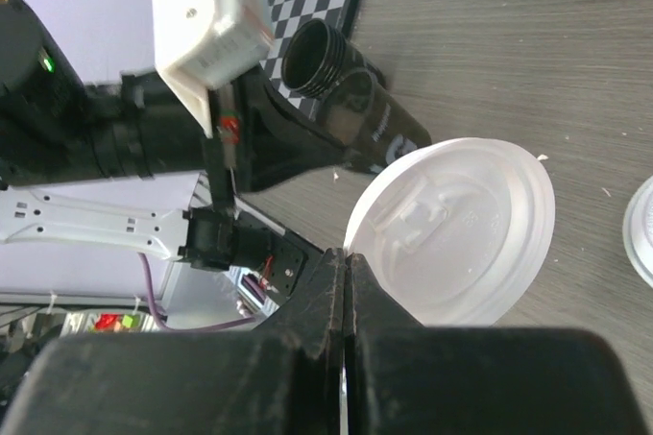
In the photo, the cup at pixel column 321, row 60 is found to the left of the gripper.
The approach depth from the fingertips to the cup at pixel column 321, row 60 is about 0.38 m.
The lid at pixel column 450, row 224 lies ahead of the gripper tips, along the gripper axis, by 0.02 m.
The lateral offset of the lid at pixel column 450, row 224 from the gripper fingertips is 0.04 m right.
